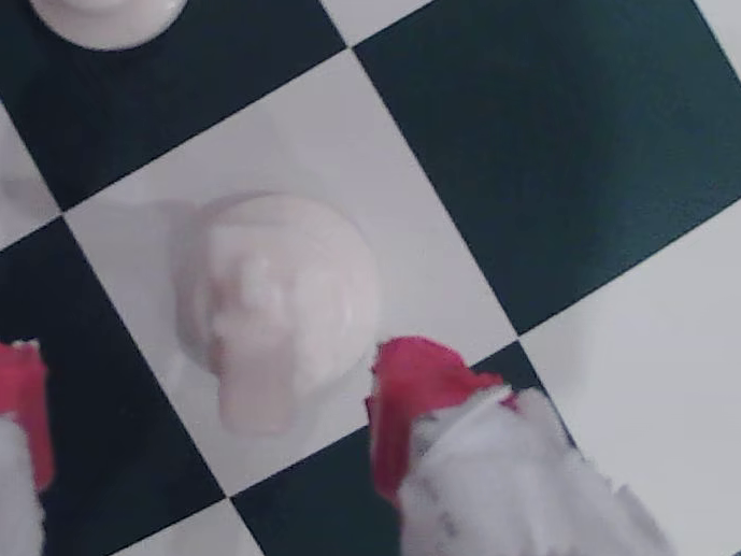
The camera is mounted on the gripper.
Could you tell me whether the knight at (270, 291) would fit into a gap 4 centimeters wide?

yes

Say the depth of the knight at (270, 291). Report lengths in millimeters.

131

